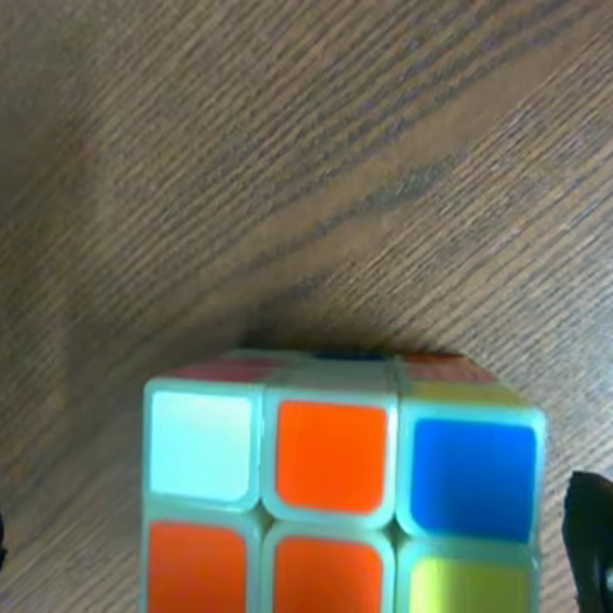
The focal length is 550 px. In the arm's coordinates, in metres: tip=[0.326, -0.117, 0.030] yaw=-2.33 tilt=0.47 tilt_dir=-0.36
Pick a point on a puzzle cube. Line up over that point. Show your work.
Puzzle cube: pixel (327, 564)
Where the gripper would land: (266, 507)
Gap right in the image ~ 0.012 m
Gap up in the image ~ -0.001 m
Image right, in the arm's axes = (cos(yaw), sin(yaw)) = (cos(-2.33), sin(-2.33)) = (-0.688, -0.725)
Image up, in the arm's axes = (-sin(yaw), cos(yaw)) = (0.725, -0.688)
Move = gap right * image right + gap up * image up = 0.012 * (-0.688, -0.725) + (-0.001) * (0.725, -0.688) = (-0.009, -0.008) m
Goal = tip + move = (0.326, -0.117) + (-0.009, -0.008) = (0.317, -0.125) m
Length of the move = sqrt((-0.009)**2 + (-0.008)**2) = 0.012 m
Lined up before the move (within 0.02 m)? 0.012 < 0.02, so yes
